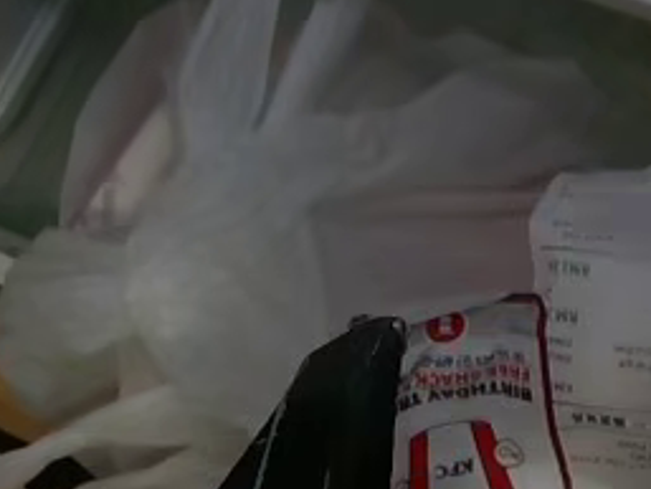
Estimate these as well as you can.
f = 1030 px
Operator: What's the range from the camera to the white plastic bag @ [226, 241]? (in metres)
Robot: 0.262
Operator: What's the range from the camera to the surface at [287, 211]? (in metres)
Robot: 0.267
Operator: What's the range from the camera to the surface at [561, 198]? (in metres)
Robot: 0.280
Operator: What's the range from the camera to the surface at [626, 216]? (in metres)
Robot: 0.266
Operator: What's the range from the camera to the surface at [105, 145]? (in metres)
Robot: 0.386
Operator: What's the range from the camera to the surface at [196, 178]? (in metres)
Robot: 0.273
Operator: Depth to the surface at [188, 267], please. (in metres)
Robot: 0.260
